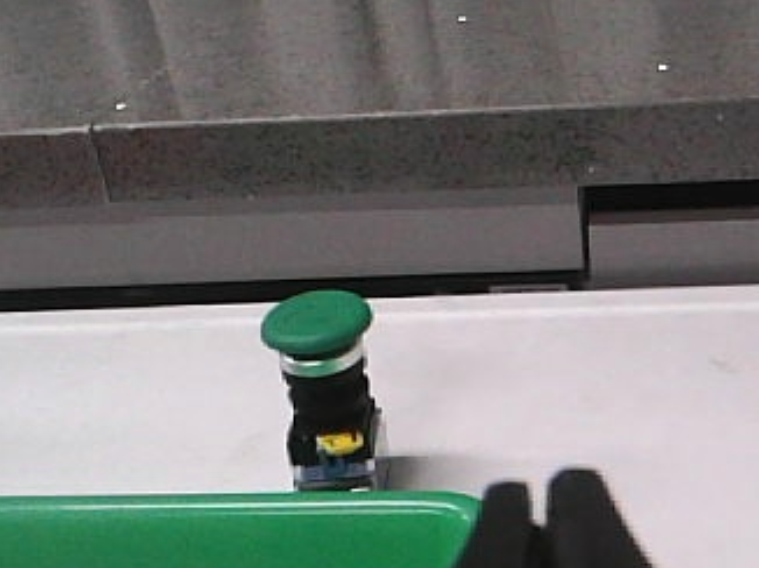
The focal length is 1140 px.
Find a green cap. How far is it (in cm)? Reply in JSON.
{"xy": [315, 324], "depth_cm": 39.0}
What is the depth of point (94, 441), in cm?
47.7
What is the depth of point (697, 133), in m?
0.509
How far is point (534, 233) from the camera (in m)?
0.556
